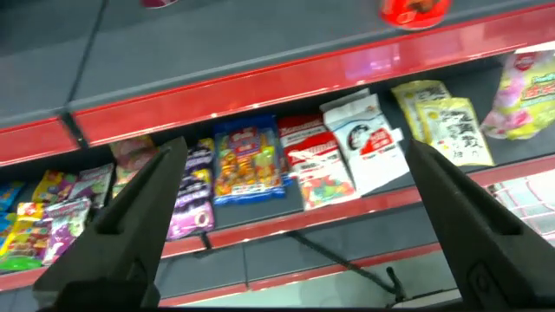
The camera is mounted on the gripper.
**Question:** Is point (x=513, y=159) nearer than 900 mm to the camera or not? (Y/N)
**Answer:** Y

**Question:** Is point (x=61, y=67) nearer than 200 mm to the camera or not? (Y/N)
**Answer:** N

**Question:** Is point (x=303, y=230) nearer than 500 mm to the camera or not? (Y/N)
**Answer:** N

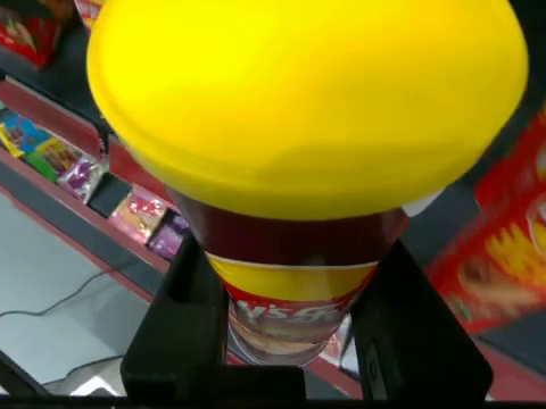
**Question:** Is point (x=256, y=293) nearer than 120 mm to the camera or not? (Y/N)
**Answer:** Y

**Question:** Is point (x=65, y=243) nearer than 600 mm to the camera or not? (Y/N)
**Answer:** N

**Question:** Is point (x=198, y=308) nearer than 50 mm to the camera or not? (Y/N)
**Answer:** N

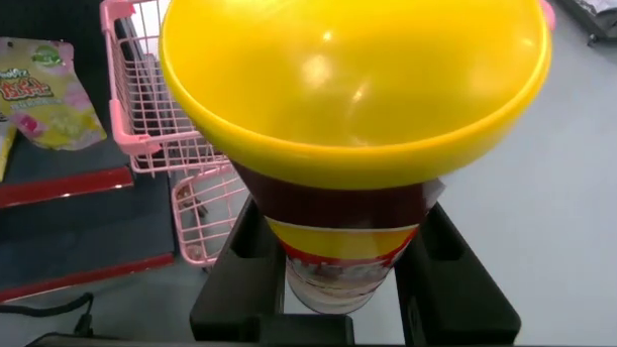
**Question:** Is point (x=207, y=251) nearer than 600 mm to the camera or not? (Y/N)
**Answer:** N

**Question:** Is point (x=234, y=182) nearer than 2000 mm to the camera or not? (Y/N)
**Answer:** Y

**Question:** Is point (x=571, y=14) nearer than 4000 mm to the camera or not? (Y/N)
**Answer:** Y

